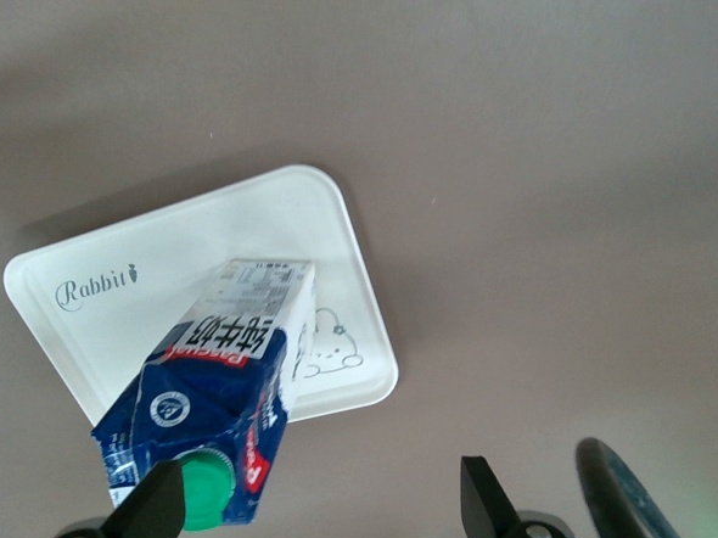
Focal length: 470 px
* **the tray located at column 206, row 255 horizontal side vs hand:** Left
* **fingertips to the green cap located at column 206, row 488 along approach axis:** 0.032 metres
* **gripper advance needed to reach the tray located at column 206, row 255:** 0.232 metres
* **left or right from the jaws to the green cap located at column 206, row 488:** Left
